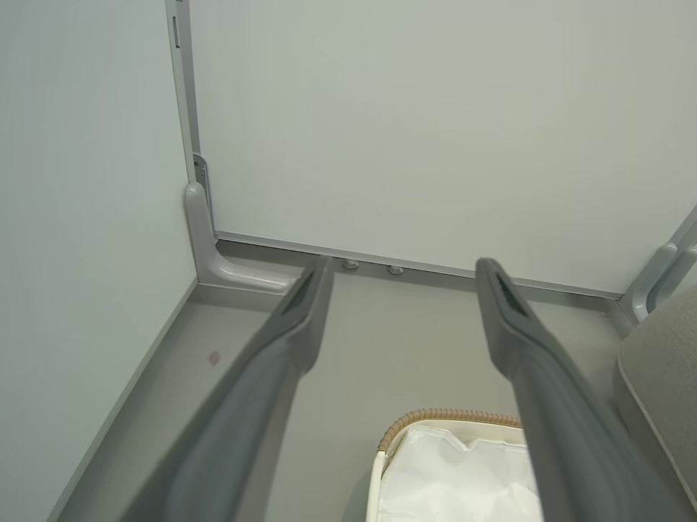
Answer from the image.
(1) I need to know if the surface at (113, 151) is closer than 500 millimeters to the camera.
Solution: Yep
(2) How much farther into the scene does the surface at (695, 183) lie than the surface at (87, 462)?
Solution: The surface at (695, 183) is farther from the camera than the surface at (87, 462) by 167 millimeters.
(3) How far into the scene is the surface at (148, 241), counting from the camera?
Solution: The distance from the camera to the surface at (148, 241) comes out to 466 millimeters.
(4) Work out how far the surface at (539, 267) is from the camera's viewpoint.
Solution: Measured from the camera, the surface at (539, 267) is 737 millimeters away.
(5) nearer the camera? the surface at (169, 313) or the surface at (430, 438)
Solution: Between the surface at (169, 313) and the surface at (430, 438), the lens is nearest to the surface at (430, 438).
